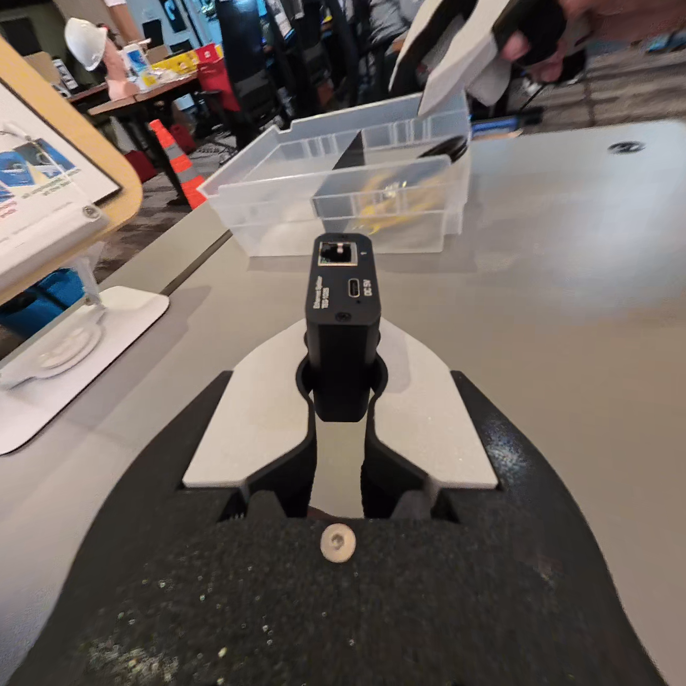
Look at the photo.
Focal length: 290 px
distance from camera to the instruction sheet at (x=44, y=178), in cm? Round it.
26
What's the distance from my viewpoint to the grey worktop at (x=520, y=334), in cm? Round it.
23
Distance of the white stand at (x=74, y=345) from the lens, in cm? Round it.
36
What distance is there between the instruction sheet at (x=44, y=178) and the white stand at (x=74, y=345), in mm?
189
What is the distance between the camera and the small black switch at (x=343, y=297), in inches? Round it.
3
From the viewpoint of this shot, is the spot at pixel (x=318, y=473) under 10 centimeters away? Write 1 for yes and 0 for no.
0
